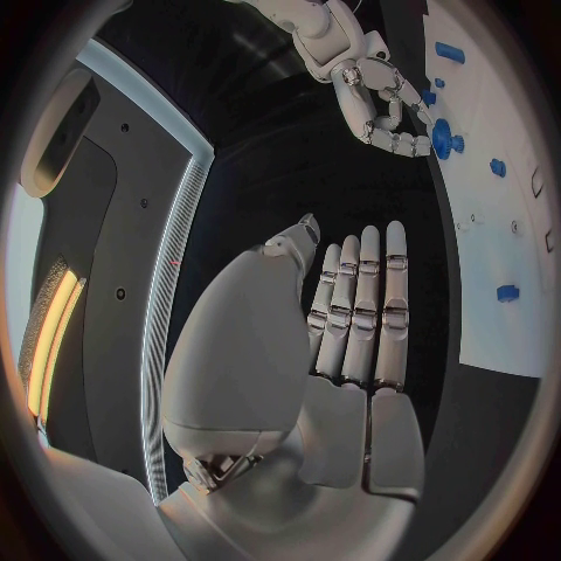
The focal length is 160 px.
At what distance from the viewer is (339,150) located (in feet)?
2.429

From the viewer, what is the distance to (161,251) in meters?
1.079

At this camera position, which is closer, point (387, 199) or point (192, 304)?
point (387, 199)

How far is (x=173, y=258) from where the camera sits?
1.151m

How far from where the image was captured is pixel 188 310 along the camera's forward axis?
102.7 cm

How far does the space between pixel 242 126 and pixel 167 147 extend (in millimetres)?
774

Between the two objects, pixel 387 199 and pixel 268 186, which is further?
pixel 268 186

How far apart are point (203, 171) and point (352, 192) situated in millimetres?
1460

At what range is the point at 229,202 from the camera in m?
1.070

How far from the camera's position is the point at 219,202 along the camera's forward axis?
1139mm

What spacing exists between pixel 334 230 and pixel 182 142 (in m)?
1.673

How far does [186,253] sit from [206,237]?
10.95 inches

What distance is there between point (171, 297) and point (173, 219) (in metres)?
0.546

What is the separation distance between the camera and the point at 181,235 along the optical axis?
1204mm

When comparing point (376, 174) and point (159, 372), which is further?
point (159, 372)

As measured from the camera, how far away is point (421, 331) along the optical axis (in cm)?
41.2

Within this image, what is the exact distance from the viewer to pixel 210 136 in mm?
1434

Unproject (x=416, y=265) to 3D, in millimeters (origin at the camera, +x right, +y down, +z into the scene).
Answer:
(495, -43, 467)

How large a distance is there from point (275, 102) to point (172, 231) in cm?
126.0

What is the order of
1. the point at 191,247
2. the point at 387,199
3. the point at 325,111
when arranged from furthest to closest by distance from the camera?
the point at 191,247
the point at 325,111
the point at 387,199

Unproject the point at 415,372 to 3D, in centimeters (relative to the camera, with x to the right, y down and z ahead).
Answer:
(44.3, 24.8, 38.8)

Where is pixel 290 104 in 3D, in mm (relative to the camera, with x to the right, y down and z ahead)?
(52, -1135, 977)

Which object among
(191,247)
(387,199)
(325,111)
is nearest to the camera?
(387,199)
